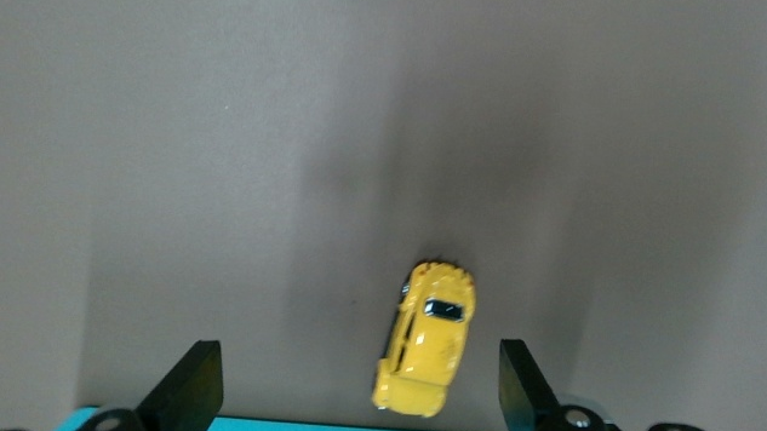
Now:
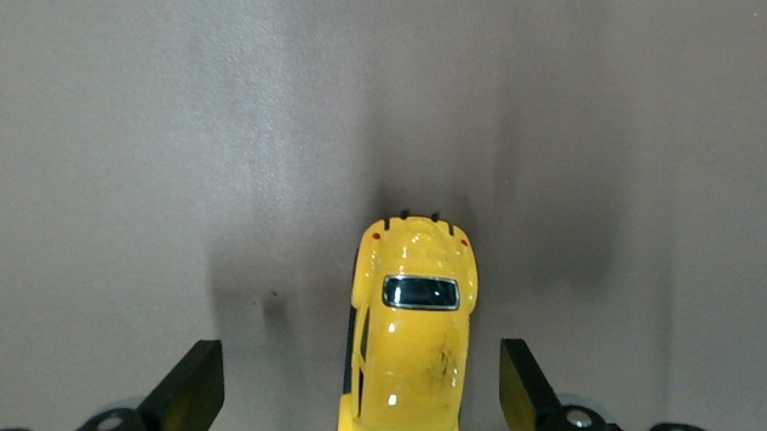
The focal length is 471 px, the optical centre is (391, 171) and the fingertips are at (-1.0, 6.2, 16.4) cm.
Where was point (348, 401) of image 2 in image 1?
[386, 363]
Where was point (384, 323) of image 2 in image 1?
[422, 324]
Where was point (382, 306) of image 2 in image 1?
[422, 315]
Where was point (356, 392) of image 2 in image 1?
[396, 359]
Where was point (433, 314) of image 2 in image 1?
[449, 322]
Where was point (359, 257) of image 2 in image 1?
[410, 283]
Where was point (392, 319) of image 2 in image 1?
[427, 322]
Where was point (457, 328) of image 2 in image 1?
[460, 331]
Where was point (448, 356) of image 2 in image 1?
[453, 346]
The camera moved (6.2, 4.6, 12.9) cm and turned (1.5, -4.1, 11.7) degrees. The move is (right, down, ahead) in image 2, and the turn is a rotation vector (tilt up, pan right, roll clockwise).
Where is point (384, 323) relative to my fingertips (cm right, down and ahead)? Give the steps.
Same point in image 1: (422, 324)
Lens distortion: small
Corrected for the turn = (422, 324) rotated by (-1.5, 4.1, -11.7) degrees = (489, 326)
Disparity in x = 489 - 384 = 105 px
Pixels from centre = 489 - 391 = 98 px
Depth = (focal length * move right - pixels from centre * move ahead) / disparity = (471 * 6.2 - 98 * 12.9) / 105 = (2920.2 - 1264.2) / 105 = 1656 / 105 = 15.8 cm
Right of the camera = (x - centre x) * depth / focal length = (384 - 391) * 15.8 / 471 = -0.2 cm
Down from the camera = (y - centre y) * depth / focal length = (323 - 171) * 15.8 / 471 = 5.1 cm
Offset = (right, down, depth) - fingertips = (-0.2, 5.1, 15.8) - (-1.0, 6.2, 16.4) = (0.8, -1.1, -0.6) cm
Would the fingertips close on that exact spot? maybe
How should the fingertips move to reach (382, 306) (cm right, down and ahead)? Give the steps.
Same point in image 1: (422, 315)
Lens distortion: small
Corrected for the turn = (422, 315) rotated by (-1.5, 4.1, -11.7) degrees = (487, 317)
Disparity in x = 487 - 382 = 105 px
Pixels from centre = 487 - 391 = 96 px
Depth = (focal length * move right - pixels from centre * move ahead) / disparity = (471 * 6.2 - 96 * 12.9) / 105 = (2920.2 - 1238.4) / 105 = 1681.8 / 105 = 16.0 cm
Right of the camera = (x - centre x) * depth / focal length = (382 - 391) * 16.0 / 471 = -0.3 cm
Down from the camera = (y - centre y) * depth / focal length = (306 - 171) * 16.0 / 471 = 4.6 cm
Offset = (right, down, depth) - fingertips = (-0.3, 4.6, 16.0) - (-1.0, 6.2, 16.4) = (0.7, -1.6, -0.4) cm
Would the fingertips close on that exact spot? maybe
